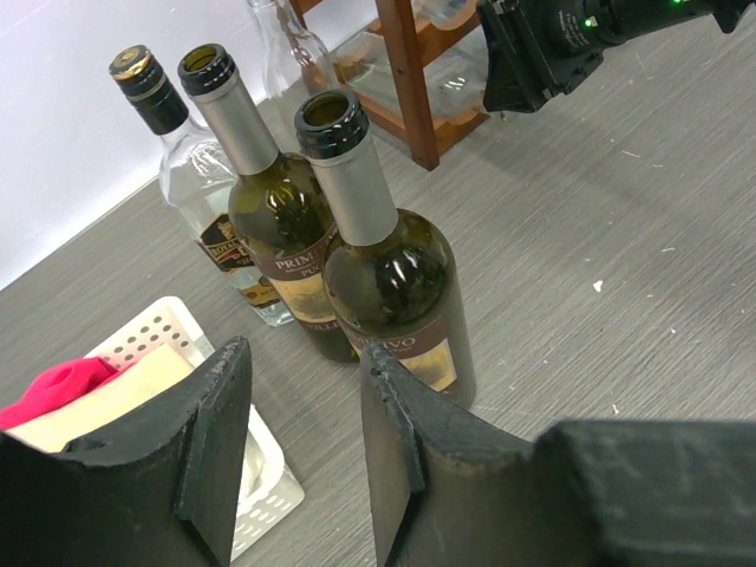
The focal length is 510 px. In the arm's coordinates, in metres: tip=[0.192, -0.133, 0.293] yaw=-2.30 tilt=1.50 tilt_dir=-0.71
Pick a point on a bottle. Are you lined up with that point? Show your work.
Bottle: at (195, 170)
Spot straight below the gripper: (434, 529)
Error right in the picture ≈ -0.108 m
Error up in the picture ≈ 0.202 m
Picture right, in the arm's axes = (cos(yaw), sin(yaw)) = (cos(-2.30), sin(-2.30)) = (-0.666, -0.746)
Picture up, in the arm's axes = (-sin(yaw), cos(yaw)) = (0.746, -0.666)
Move = error right × picture right + error up × picture up = -0.108 × (-0.666, -0.746) + 0.202 × (0.746, -0.666) = (0.223, -0.054) m
Goal = tip + move = (0.192, -0.133) + (0.223, -0.054) = (0.415, -0.187) m
Distance to move = √(0.223² + (-0.054)²) = 0.229 m
Lined up (within 0.02 m)? 0.229 ≥ 0.02, so no
